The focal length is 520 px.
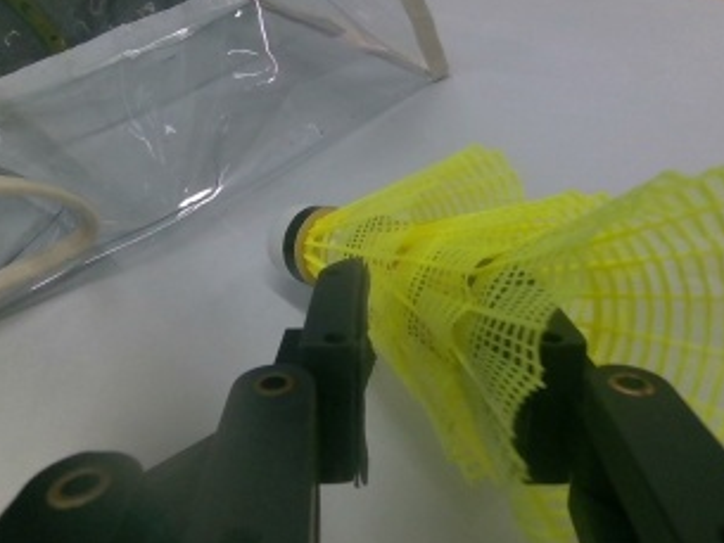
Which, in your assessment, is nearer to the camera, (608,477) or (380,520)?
(608,477)

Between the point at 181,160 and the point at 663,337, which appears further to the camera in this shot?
the point at 181,160

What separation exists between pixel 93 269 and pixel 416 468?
0.15m

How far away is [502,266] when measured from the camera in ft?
0.30

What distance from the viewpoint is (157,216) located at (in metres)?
0.22

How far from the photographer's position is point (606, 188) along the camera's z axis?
187 mm

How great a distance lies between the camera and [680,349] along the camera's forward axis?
12.2 centimetres

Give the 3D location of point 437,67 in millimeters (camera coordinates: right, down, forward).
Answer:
(38, -102, 257)

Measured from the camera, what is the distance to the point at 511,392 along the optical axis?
75 millimetres

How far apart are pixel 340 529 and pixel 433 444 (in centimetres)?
3.1

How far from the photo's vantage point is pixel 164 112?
0.941 ft

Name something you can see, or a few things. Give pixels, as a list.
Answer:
- mesh skirt [535,271]

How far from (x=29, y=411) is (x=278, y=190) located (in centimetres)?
11.9

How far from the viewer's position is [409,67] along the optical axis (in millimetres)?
272

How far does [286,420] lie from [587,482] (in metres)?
0.04

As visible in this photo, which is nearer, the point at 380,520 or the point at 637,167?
the point at 380,520

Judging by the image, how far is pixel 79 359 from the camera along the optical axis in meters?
0.18

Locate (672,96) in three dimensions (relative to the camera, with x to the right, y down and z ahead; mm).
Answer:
(133, -75, 216)
